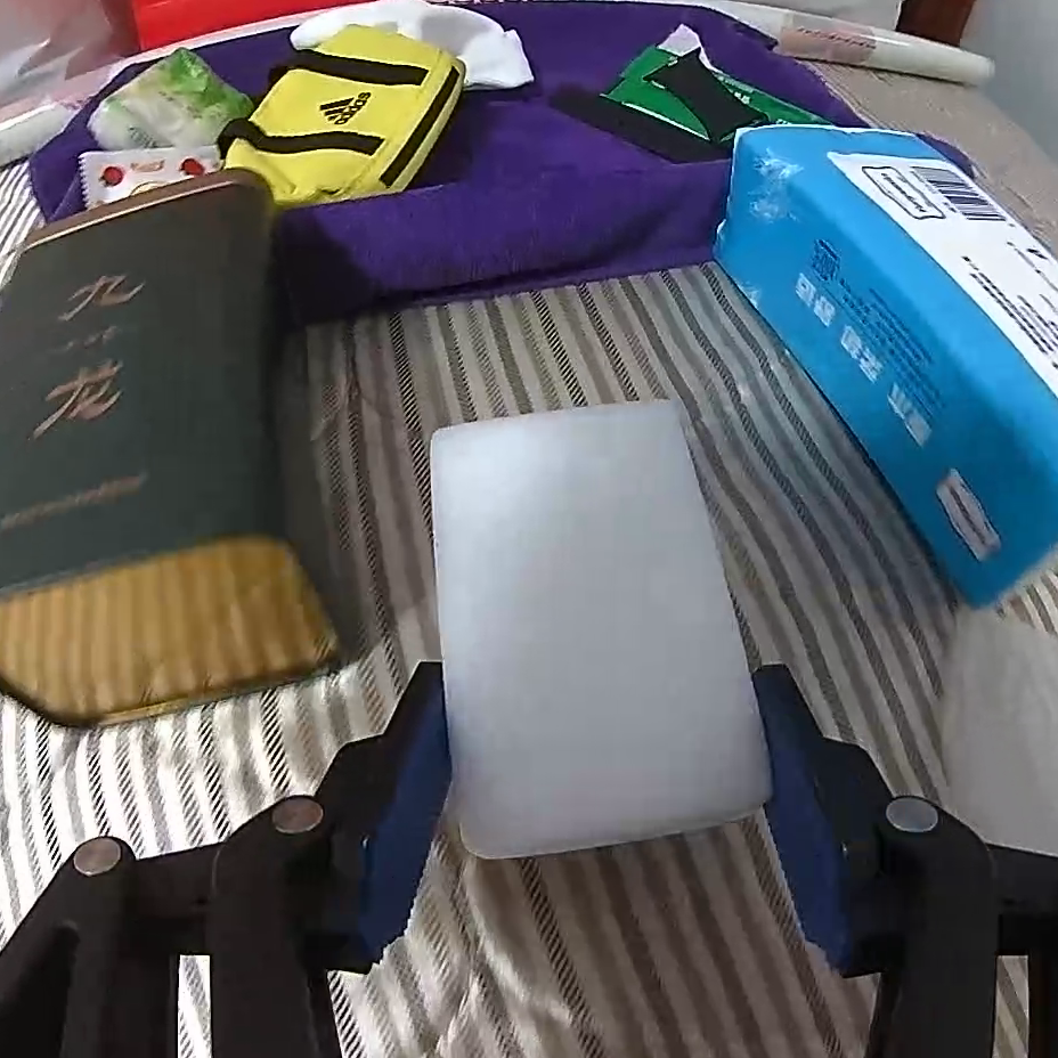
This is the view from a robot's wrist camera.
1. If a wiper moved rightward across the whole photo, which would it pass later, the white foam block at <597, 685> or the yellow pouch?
the white foam block
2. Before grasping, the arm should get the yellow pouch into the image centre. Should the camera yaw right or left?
left
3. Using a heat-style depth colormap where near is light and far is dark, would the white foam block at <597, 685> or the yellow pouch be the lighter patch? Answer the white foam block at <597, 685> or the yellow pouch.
the white foam block
